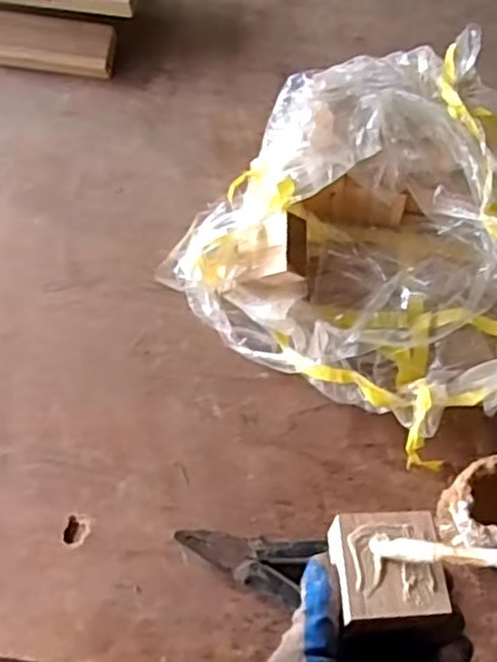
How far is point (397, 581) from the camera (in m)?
0.403
